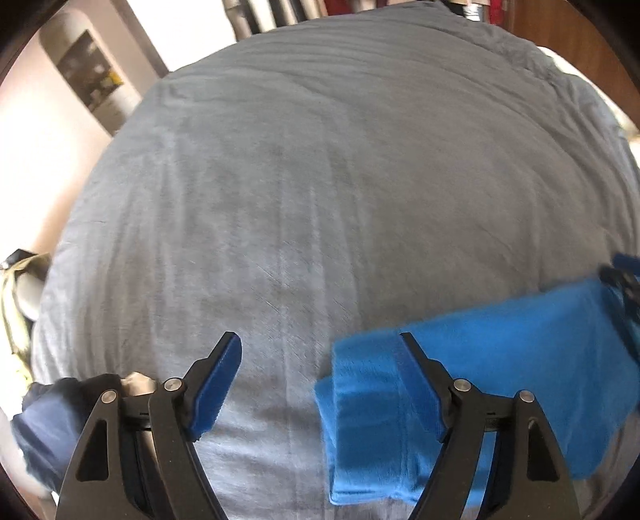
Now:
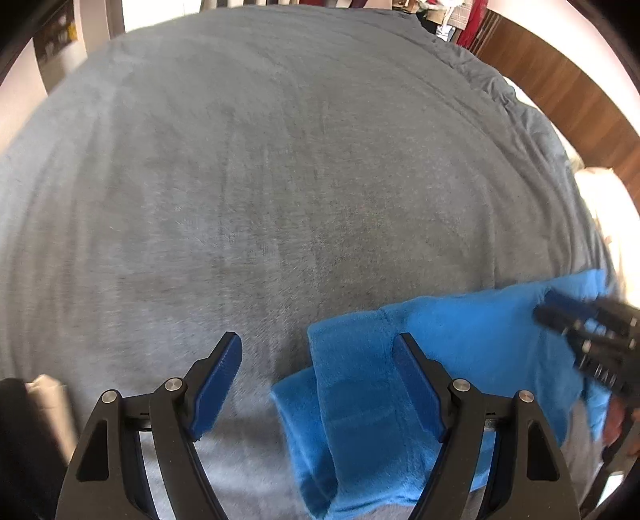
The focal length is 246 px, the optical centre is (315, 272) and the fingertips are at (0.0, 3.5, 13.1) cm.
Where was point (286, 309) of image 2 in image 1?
[329, 321]
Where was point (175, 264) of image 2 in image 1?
[245, 288]
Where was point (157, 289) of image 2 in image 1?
[231, 308]
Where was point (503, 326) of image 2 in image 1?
[540, 333]
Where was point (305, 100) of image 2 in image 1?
[343, 125]
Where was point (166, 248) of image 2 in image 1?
[237, 276]
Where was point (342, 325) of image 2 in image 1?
[363, 340]
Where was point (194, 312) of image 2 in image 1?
[259, 325]
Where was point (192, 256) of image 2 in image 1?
[257, 282]
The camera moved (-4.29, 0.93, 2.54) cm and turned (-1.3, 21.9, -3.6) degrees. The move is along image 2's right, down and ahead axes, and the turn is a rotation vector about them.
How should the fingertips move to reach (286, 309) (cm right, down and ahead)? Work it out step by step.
In image 1: (329, 321)
Lens distortion: small
Without the rotation = (329, 321) rotated by (1.3, -21.9, 3.6) degrees = (229, 315)
Shift in x = 229 - 286 = -57 px
Pixels from centre = 229 - 315 = -86 px
Depth = (focal length × move right - pixels from centre × move ahead) / shift = (246 × (-4.29) - (-86) × 2.54) / (-57) = (-1055.34 - (-218.44)) / (-57) = -836.9 / (-57) = 14.7 cm
Right of the camera = (x - centre x) × depth / focal length = (286 - 315) × 14.7 / 246 = -1.7 cm
Down from the camera = (y - centre y) × depth / focal length = (309 - 272) × 14.7 / 246 = 2.2 cm
Offset = (right, down, depth) - fingertips = (-1.7, 2.2, 14.7) - (0.0, 3.5, 13.1) = (-1.7, -1.3, 1.6) cm
Would the fingertips close on that exact spot? no
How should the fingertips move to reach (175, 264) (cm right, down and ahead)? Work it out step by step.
In image 1: (245, 288)
Lens distortion: too large to triangulate
Estimated depth ≈ 14.4 cm
Right of the camera ≈ -9.3 cm
Down from the camera ≈ -0.5 cm
Offset = (right, down, depth) - fingertips = (-9.3, -0.5, 14.4) - (0.0, 3.5, 13.1) = (-9.3, -4.0, 1.3) cm
Would the fingertips close on that exact spot? no
